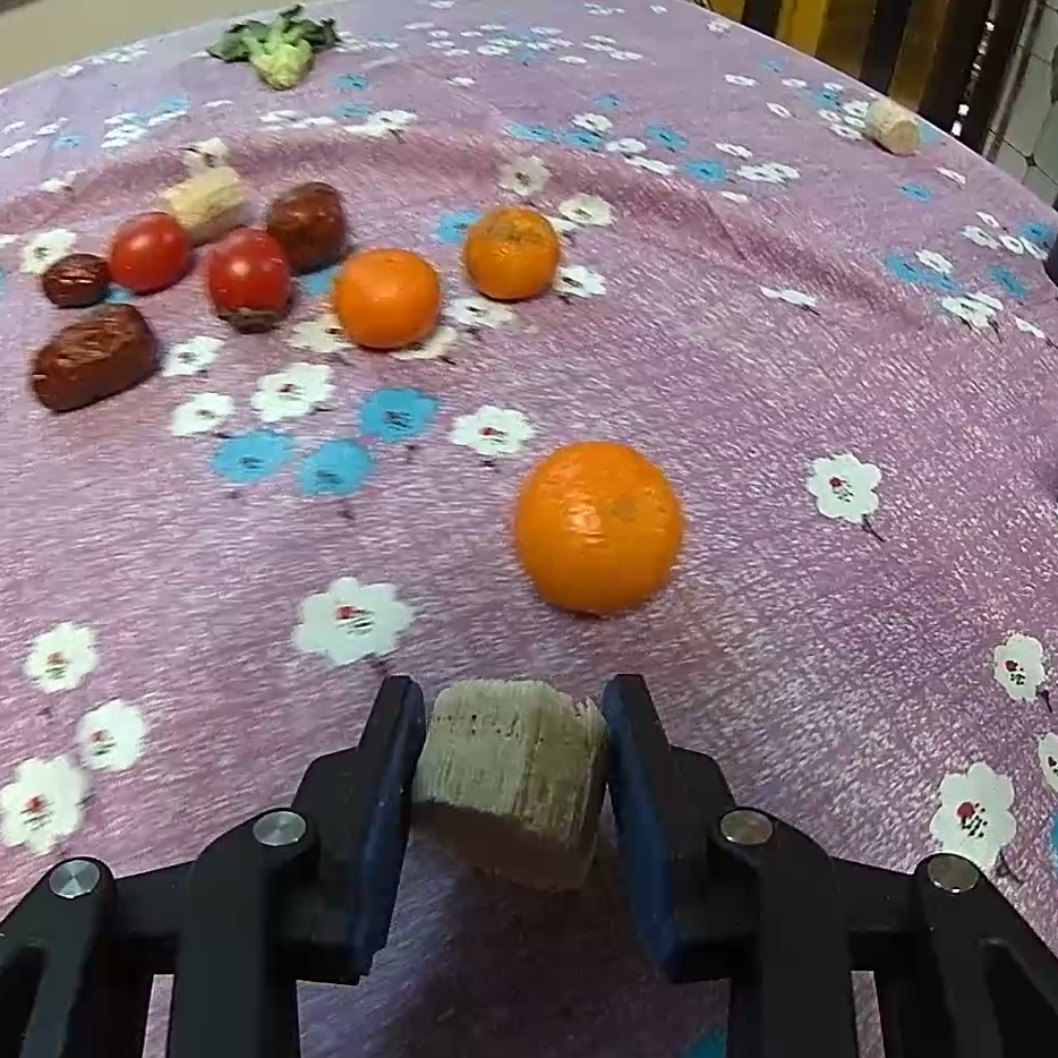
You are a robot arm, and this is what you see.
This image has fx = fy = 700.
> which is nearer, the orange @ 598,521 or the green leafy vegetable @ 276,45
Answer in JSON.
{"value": "orange"}
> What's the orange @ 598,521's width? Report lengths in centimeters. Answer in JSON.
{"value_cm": 3.5}
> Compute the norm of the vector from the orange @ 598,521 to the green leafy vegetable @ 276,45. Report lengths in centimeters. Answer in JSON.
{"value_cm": 44.6}
